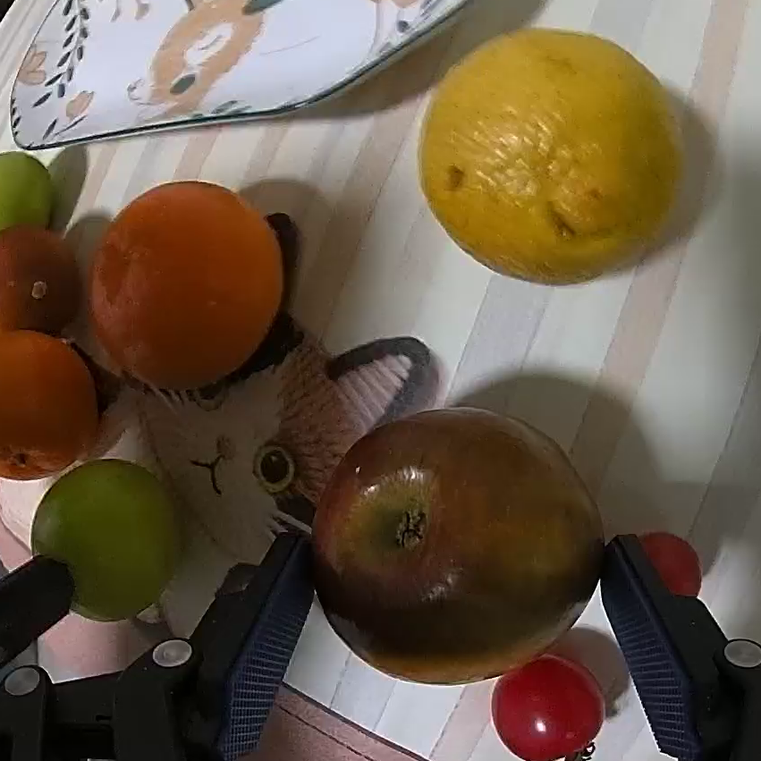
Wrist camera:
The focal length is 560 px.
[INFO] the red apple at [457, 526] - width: 5.8 cm.
